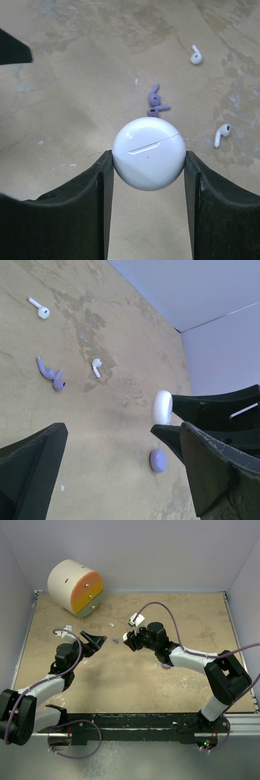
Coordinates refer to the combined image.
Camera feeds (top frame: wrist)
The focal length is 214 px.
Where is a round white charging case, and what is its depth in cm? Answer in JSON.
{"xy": [148, 154], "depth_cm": 13.2}
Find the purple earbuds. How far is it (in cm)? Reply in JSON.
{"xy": [155, 101], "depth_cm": 28.1}
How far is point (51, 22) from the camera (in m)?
0.334
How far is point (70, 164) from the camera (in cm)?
26.7
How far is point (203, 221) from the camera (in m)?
0.087
